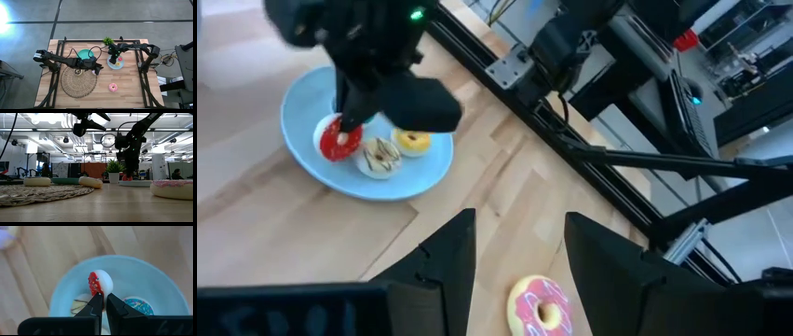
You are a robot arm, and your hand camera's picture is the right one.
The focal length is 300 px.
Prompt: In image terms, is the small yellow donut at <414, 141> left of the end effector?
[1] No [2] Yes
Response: [2]

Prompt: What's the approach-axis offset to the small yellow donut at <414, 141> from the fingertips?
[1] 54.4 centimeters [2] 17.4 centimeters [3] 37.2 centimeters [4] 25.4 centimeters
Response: [4]

